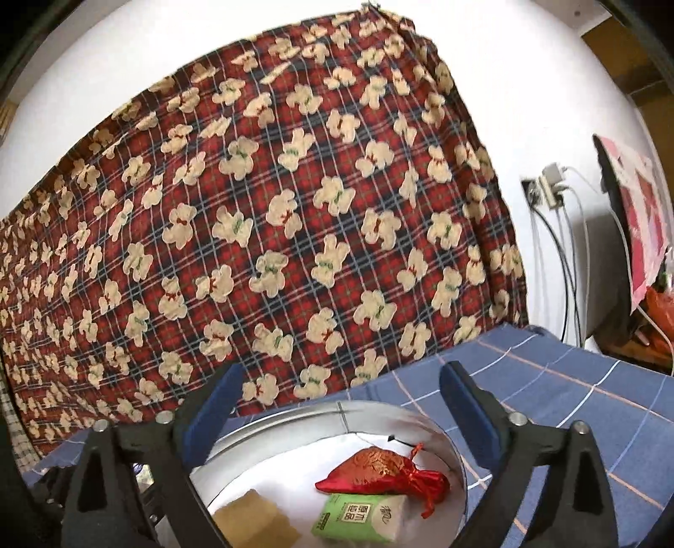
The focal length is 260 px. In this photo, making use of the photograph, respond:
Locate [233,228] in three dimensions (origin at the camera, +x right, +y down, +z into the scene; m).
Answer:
(-0.179, -0.103, 0.399)

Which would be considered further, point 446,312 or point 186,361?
point 446,312

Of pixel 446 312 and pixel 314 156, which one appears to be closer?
pixel 314 156

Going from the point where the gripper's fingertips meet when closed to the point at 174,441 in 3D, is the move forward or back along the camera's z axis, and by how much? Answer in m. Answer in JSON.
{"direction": "back", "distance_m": 0.074}

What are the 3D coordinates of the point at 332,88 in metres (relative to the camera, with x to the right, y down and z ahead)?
(-0.015, -0.411, 0.410)

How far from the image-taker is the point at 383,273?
0.442 meters

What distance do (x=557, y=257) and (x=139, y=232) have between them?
3.093 ft

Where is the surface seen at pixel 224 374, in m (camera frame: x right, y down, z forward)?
(-0.047, 0.034, 0.094)

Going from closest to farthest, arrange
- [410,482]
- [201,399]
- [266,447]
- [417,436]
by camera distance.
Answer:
1. [201,399]
2. [410,482]
3. [417,436]
4. [266,447]

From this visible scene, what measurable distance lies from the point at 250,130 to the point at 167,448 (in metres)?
0.469

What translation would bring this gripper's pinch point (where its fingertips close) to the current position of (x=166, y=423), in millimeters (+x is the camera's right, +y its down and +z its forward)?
(-56, 5, -69)

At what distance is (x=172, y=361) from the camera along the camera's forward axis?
392mm

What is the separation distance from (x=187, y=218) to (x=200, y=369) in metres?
0.269

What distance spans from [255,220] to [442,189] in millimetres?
354

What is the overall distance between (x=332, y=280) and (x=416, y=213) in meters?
0.195

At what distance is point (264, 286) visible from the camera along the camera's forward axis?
16.39 inches

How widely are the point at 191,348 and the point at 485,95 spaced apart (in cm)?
91.2

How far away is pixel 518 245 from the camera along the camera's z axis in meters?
0.490

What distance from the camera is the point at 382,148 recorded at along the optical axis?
420 millimetres

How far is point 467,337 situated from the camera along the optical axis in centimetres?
47.3

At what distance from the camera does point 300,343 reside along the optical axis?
1.446ft

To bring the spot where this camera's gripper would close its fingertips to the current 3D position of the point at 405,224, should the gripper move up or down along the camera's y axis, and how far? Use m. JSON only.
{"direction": "up", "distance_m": 0.152}

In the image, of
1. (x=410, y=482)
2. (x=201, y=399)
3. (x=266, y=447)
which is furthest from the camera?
(x=266, y=447)

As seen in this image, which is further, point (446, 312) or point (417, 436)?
point (446, 312)

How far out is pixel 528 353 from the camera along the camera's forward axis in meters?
0.328

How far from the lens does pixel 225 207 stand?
39.1 centimetres

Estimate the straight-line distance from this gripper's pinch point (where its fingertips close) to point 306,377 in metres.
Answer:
0.346
